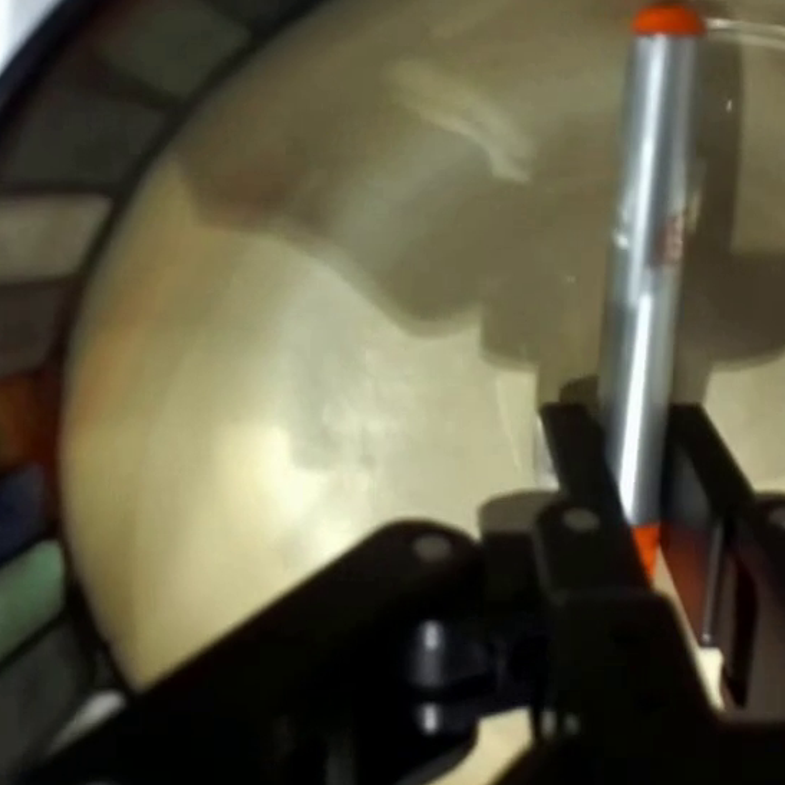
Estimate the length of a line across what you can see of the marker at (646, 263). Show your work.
Real size ~ 1.0 cm
Edges: (610, 260), (682, 267)
Apparent size = sqrt((682 - 610)**2 + (267 - 260)**2) = 72 px
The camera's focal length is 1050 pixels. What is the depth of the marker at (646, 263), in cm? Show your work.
Distance from the camera = focal length * real size / apparent size = 1050 * 1.0 / 72 = 14.6 cm
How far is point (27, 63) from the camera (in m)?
0.103
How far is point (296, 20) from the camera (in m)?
0.133
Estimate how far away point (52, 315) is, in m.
0.133
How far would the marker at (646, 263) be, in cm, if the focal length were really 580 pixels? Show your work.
Distance from the camera = focal length * real size / apparent size = 580 * 1.0 / 72 = 8.1 cm
